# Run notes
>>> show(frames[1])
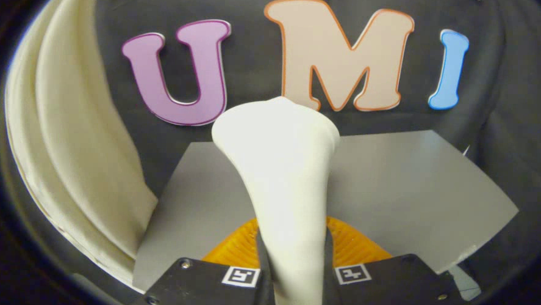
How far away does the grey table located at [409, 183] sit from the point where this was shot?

23.7 centimetres

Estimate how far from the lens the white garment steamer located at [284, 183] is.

11.1 centimetres

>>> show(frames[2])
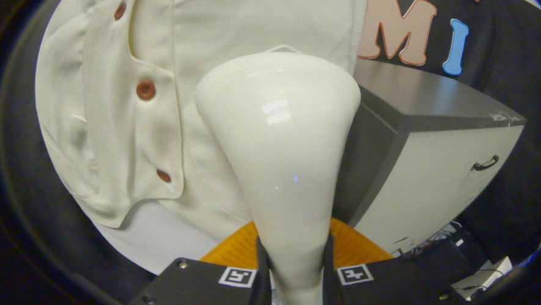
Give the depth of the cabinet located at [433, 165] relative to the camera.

16.5 centimetres

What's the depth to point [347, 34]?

11.6 centimetres

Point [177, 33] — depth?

10.2 centimetres

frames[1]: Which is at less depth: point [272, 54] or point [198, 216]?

point [198, 216]

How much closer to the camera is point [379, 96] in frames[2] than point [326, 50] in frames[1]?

22.5 centimetres

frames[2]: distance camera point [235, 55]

11.6 centimetres

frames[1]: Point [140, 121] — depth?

48.6 centimetres

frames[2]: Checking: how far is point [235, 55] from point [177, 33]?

4.9 centimetres

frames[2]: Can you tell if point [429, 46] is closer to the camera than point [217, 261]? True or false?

false

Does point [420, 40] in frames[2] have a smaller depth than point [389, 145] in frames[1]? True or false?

false

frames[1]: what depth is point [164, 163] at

59.2 centimetres

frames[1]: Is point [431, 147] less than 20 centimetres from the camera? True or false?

false

